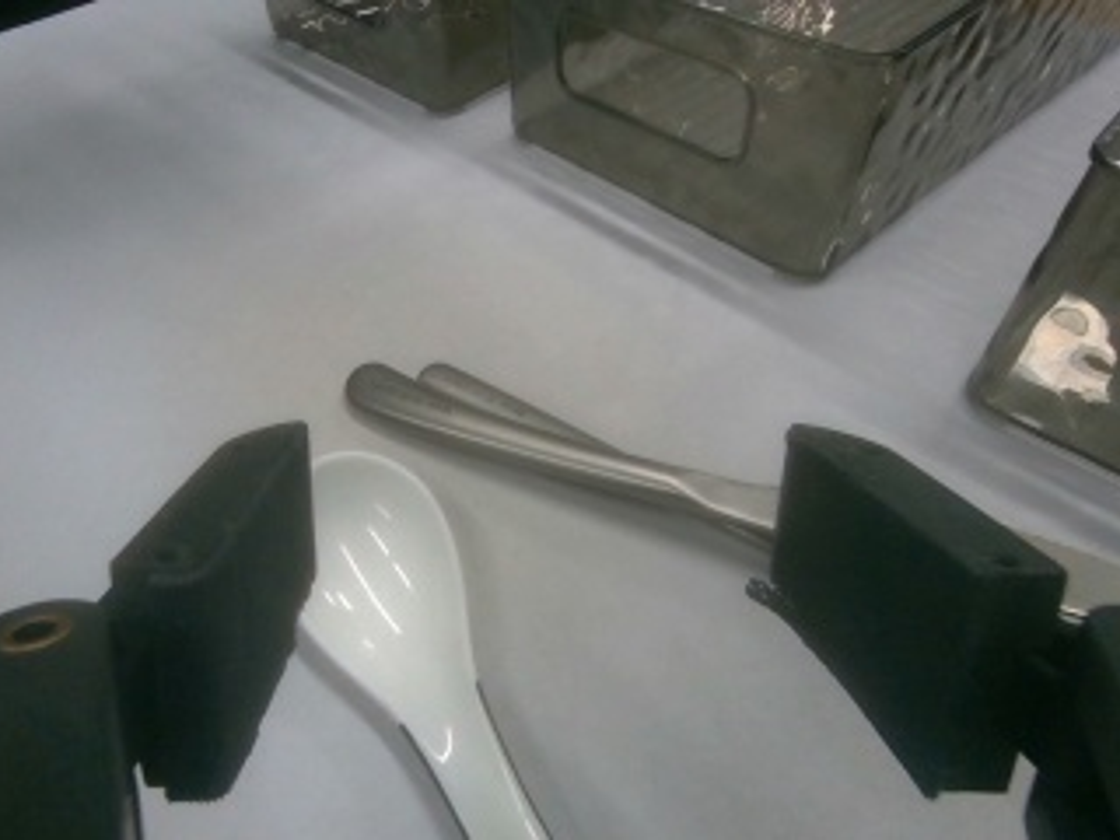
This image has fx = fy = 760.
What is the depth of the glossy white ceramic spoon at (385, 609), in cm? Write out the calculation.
Physical size ≈ 8.7 cm
Edges: (337, 454), (445, 798)
Size in the image = √((445 - 337)² + (798 - 454)²) = 361 px
Depth = focal length · physical size / size in the image = 760 · 8.7 / 361 = 18.3 cm
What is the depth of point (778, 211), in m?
0.24
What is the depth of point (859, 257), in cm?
26.2
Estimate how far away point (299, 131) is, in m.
0.35
